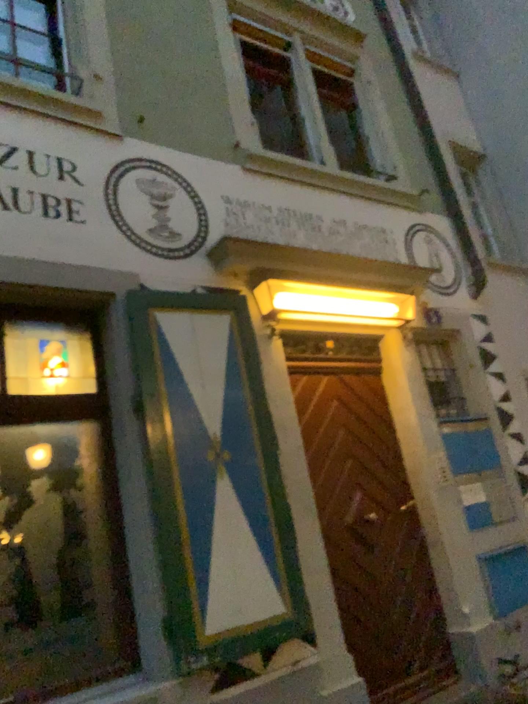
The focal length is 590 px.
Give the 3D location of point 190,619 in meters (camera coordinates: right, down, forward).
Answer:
(-0.34, 1.28, 2.76)

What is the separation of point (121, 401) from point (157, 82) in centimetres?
224

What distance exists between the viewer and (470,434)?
15.0ft

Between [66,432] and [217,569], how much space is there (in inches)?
40.4

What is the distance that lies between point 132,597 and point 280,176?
9.80 feet

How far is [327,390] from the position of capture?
162 inches

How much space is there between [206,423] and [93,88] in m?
2.18

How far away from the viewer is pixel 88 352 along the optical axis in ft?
11.8

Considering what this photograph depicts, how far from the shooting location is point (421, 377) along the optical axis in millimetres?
4457

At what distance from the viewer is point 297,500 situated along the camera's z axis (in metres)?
3.38

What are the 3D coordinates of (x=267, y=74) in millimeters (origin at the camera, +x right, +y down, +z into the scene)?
(34, -2279, 4977)

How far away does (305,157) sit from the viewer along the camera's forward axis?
4.82 metres

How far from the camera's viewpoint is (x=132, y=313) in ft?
10.5

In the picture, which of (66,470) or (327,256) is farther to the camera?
(327,256)

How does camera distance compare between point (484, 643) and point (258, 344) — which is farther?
point (484, 643)

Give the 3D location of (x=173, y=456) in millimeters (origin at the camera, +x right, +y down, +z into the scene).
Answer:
(-449, 562, 2965)

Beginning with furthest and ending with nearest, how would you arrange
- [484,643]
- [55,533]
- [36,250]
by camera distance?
[484,643]
[36,250]
[55,533]

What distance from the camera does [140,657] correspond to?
2.82 metres

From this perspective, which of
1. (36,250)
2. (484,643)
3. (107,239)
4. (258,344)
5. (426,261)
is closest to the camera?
(36,250)

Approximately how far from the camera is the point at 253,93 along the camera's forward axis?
4.75 m

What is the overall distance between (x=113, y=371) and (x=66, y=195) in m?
1.01

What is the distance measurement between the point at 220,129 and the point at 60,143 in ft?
4.10

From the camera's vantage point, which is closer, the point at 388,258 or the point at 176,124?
the point at 176,124
